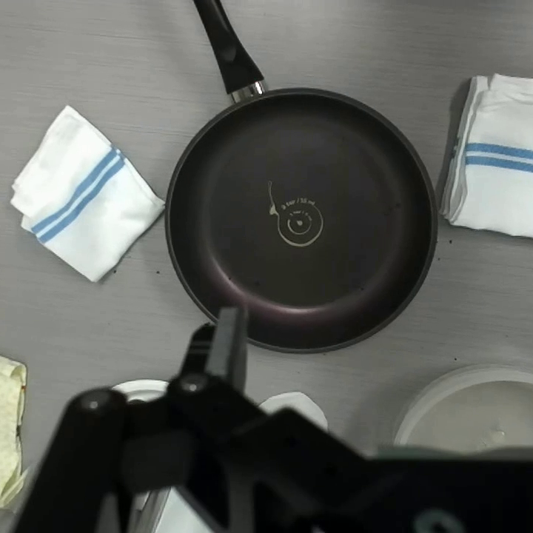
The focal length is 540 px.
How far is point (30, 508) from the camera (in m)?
0.081
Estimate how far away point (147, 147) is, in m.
0.668
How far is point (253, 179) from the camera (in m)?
0.657
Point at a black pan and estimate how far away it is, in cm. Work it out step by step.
Location: (300, 223)
Endpoints: (177, 165), (433, 200)
Apparent span = sqrt((433 - 177)**2 + (200 - 165)**2) = 258 px
Physical span ~ 28.7 cm
Distance from the camera = focal length * physical span / apparent span = 540 * 28.7 / 258 = 60.1 cm
